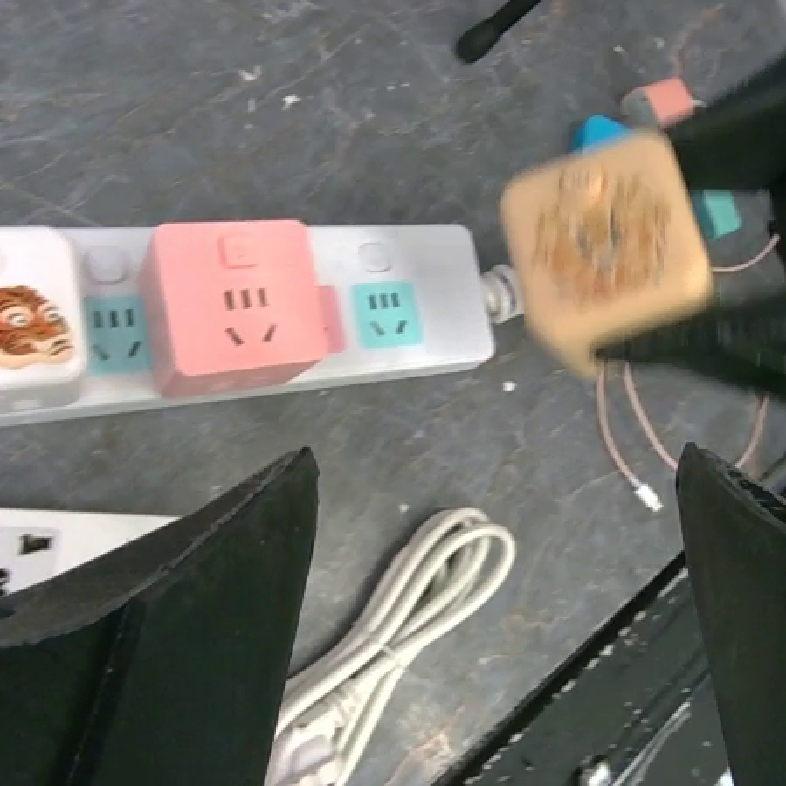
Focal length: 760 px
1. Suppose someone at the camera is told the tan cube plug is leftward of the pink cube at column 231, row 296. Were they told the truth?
no
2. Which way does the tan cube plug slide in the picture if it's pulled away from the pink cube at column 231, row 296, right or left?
right
